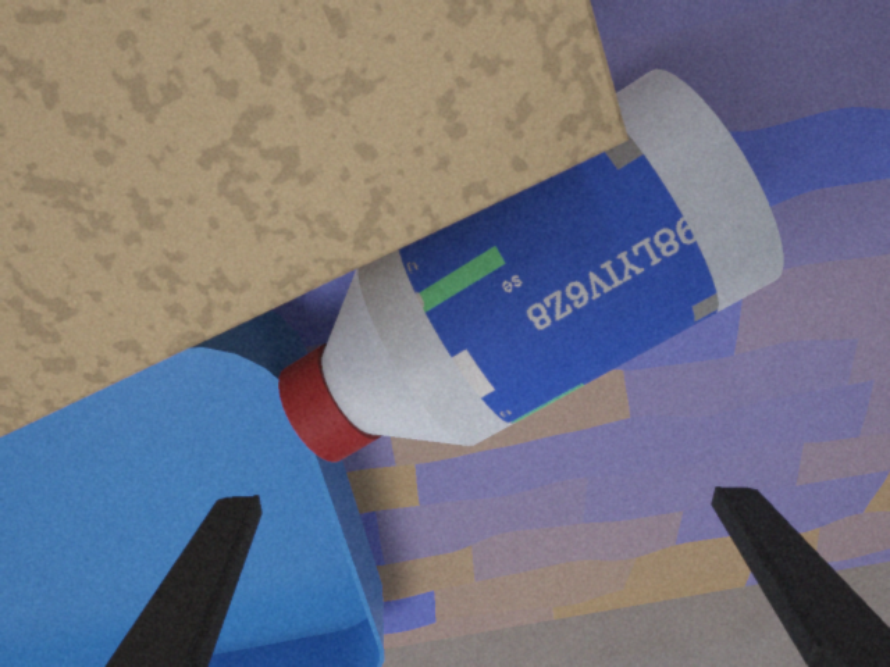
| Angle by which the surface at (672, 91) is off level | 74° |
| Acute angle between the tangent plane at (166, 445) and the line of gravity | 90° |
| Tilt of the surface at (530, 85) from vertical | 90° |
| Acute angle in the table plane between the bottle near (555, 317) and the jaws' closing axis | 32° |
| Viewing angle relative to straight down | 32° |
